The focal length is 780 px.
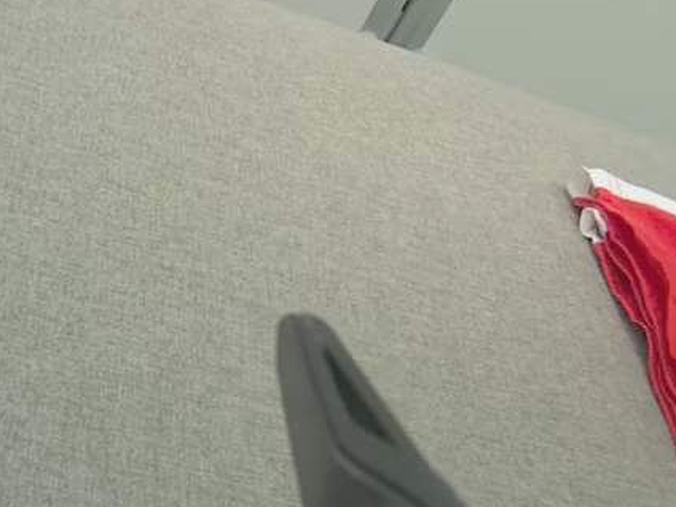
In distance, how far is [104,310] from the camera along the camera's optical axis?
0.783ft

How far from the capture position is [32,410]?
20.3 centimetres

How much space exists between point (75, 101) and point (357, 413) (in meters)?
0.25

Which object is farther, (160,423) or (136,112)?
(136,112)

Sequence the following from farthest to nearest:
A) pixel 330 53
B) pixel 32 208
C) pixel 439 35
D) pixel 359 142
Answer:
pixel 439 35, pixel 330 53, pixel 359 142, pixel 32 208

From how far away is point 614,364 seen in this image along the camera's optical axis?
0.35m

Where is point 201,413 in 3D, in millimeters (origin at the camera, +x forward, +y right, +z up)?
(232, -40, -48)

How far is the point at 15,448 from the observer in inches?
7.62

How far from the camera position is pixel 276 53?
1.414ft

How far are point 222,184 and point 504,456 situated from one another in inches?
5.54

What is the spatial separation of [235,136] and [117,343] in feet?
0.45

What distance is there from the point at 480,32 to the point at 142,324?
0.78 m

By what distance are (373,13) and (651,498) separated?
2.317ft

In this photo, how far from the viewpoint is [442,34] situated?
0.94 metres

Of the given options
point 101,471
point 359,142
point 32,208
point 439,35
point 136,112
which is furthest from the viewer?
point 439,35

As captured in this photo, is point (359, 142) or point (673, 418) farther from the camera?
point (359, 142)

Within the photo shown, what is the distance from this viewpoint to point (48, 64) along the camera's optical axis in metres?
0.32

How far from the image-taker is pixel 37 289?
23.0 centimetres

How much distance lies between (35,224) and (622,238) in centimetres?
26.8

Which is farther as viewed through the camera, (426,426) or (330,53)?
(330,53)

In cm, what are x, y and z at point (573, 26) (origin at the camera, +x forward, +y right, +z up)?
(96.5, 24.3, 24.5)

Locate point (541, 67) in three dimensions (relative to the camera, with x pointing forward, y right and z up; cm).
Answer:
(99.1, 21.7, 20.8)

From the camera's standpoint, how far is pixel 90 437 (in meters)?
0.21
